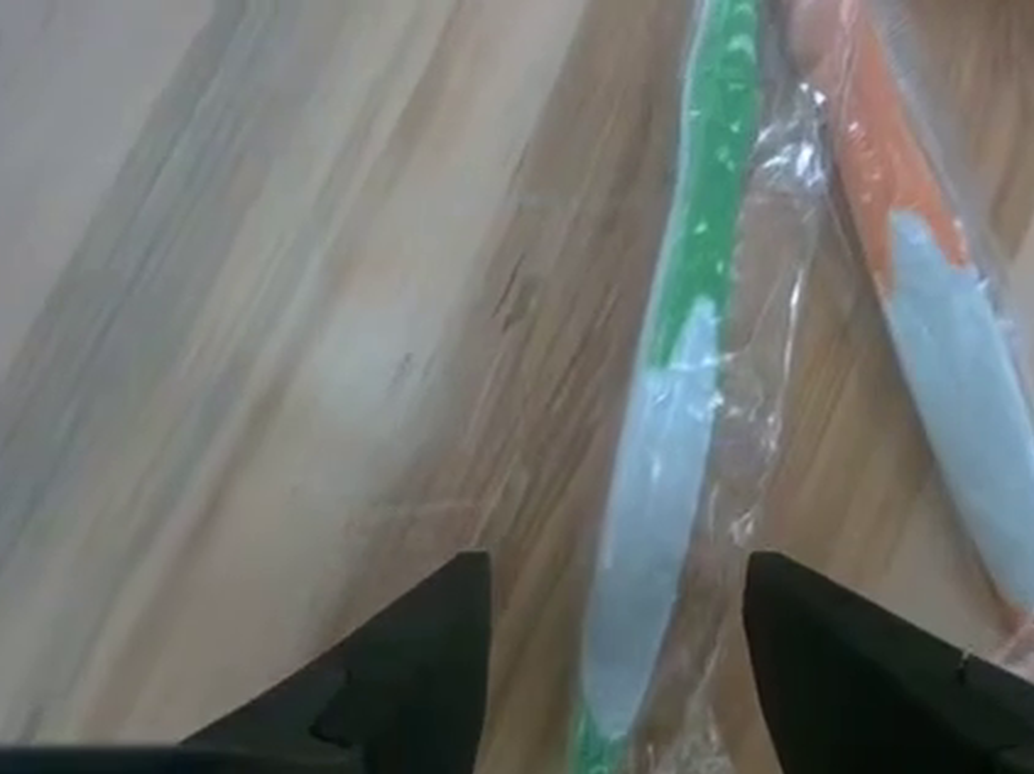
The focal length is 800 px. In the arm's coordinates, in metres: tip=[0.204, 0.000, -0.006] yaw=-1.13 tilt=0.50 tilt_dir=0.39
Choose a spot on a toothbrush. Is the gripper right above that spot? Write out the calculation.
Toothbrush: pixel (670, 412)
Going straight down, the gripper lands at: (631, 586)
Error right in the image ≈ 0.006 m
Error up in the image ≈ 0.024 m
Image right, in the arm's axes = (cos(yaw), sin(yaw)) = (cos(-1.13), sin(-1.13)) = (0.427, -0.904)
Image up, in the arm's axes = (-sin(yaw), cos(yaw)) = (0.904, 0.427)
Move = error right × image right + error up × image up = 0.006 × (0.427, -0.904) + 0.024 × (0.904, 0.427) = (0.024, 0.005) m
Goal = tip + move = (0.204, 0.000) + (0.024, 0.005) = (0.228, 0.005) m
Length of the move = √(0.024² + 0.005²) = 0.025 m
Lined up (within 0.02 m)? 0.025 ≥ 0.02, so no
